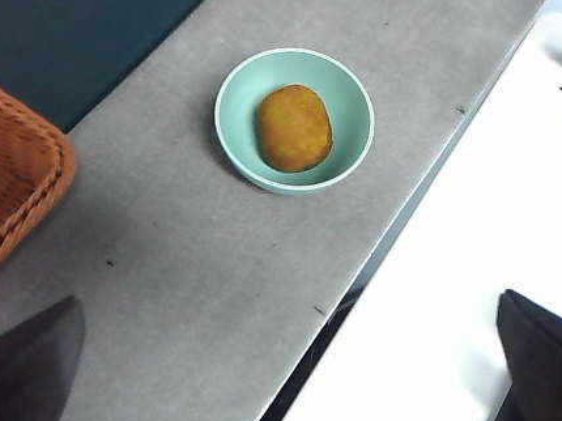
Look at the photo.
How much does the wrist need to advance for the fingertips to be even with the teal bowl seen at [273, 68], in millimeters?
368 millimeters
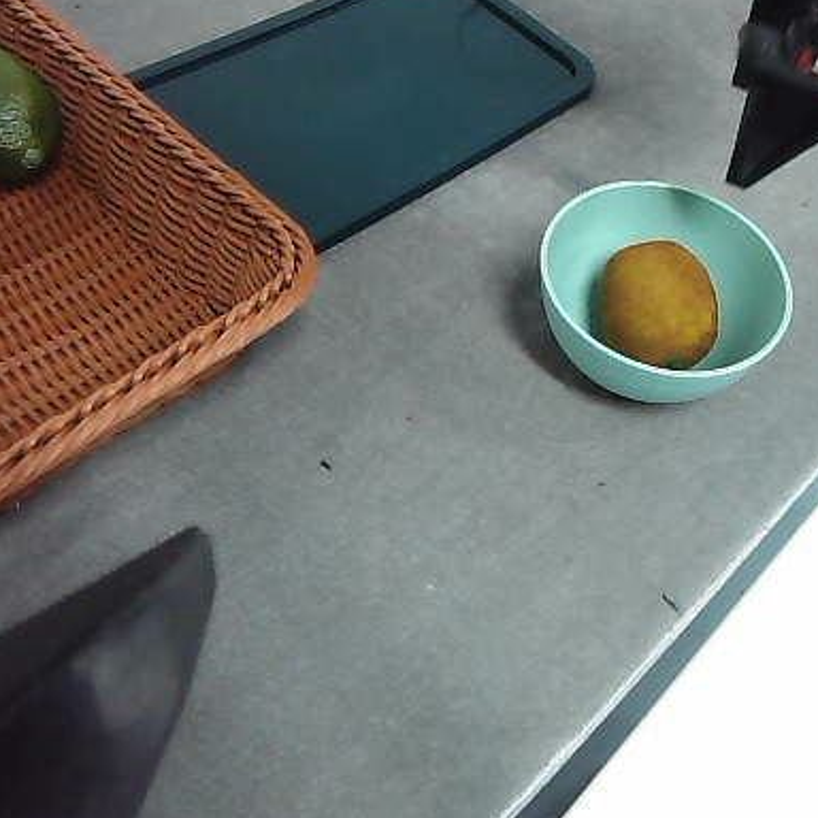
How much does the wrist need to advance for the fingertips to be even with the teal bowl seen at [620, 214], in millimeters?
373 millimeters
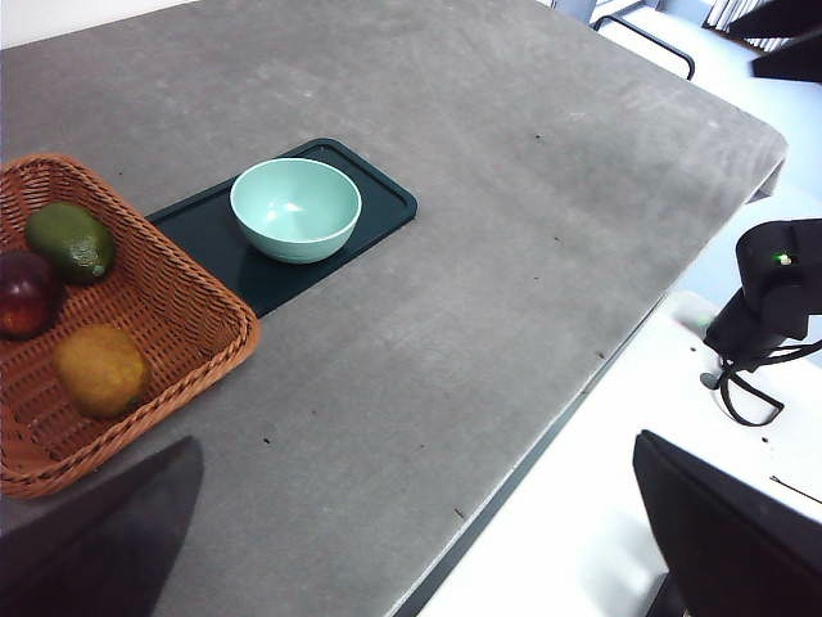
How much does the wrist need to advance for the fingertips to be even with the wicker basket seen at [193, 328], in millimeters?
339 millimeters
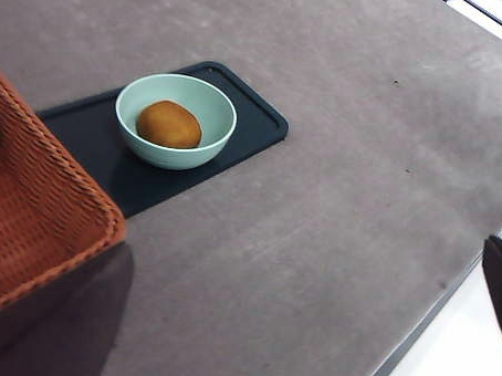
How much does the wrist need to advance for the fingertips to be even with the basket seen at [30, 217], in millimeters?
280 millimeters
